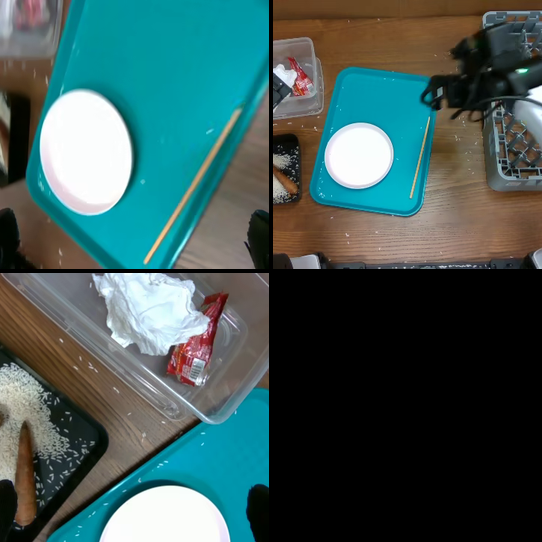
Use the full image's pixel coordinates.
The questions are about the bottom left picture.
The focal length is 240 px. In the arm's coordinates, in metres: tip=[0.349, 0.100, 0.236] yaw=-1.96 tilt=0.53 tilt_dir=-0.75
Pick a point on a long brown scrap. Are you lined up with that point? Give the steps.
Long brown scrap: pixel (25, 471)
Going straight down, the gripper lands at: (96, 439)
Offset right in the image: about -0.088 m
Offset up in the image: about -0.037 m
Image right, in the arm's axes = (cos(yaw), sin(yaw)) = (cos(-1.96), sin(-1.96)) = (-0.379, -0.925)
Image up, in the arm's axes = (-sin(yaw), cos(yaw)) = (0.925, -0.379)
Move = offset right * image right + offset up * image up = -0.088 * (-0.379, -0.925) + (-0.037) * (0.925, -0.379) = (-0.001, 0.095) m
Target = tip + move = (0.349, 0.100) + (-0.001, 0.095) = (0.348, 0.195) m
Distance to move = sqrt((-0.001)^2 + 0.095^2) = 0.095 m
Lined up (within 0.02 m)? 0.095 >= 0.02, so no
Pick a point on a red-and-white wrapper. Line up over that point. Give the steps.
Red-and-white wrapper: pixel (196, 344)
Going straight down, the gripper lands at: (96, 439)
Offset right in the image: about 0.132 m
Offset up in the image: about 0.130 m
Image right, in the arm's axes = (cos(yaw), sin(yaw)) = (cos(-1.96), sin(-1.96)) = (-0.379, -0.925)
Image up, in the arm's axes = (-sin(yaw), cos(yaw)) = (0.925, -0.379)
Move = offset right * image right + offset up * image up = 0.132 * (-0.379, -0.925) + 0.130 * (0.925, -0.379) = (0.070, -0.171) m
Target = tip + move = (0.349, 0.100) + (0.070, -0.171) = (0.419, -0.071) m
Distance to move = sqrt(0.070^2 + (-0.171)^2) = 0.185 m
Lined up to begin with (within 0.02 m)? 0.185 >= 0.02, so no
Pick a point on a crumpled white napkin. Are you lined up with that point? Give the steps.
Crumpled white napkin: pixel (147, 310)
Going straight down, the gripper lands at: (96, 439)
Offset right in the image: about 0.057 m
Offset up in the image: about 0.162 m
Image right, in the arm's axes = (cos(yaw), sin(yaw)) = (cos(-1.96), sin(-1.96)) = (-0.379, -0.925)
Image up, in the arm's axes = (-sin(yaw), cos(yaw)) = (0.925, -0.379)
Move = offset right * image right + offset up * image up = 0.057 * (-0.379, -0.925) + 0.162 * (0.925, -0.379) = (0.128, -0.114) m
Target = tip + move = (0.349, 0.100) + (0.128, -0.114) = (0.477, -0.014) m
Distance to move = sqrt(0.128^2 + (-0.114)^2) = 0.171 m
Lined up (within 0.02 m)? 0.171 >= 0.02, so no
